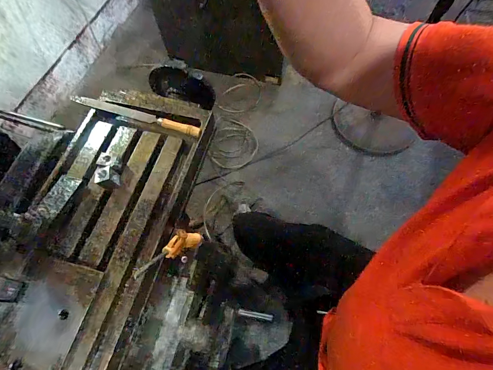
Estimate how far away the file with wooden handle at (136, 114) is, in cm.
55.0
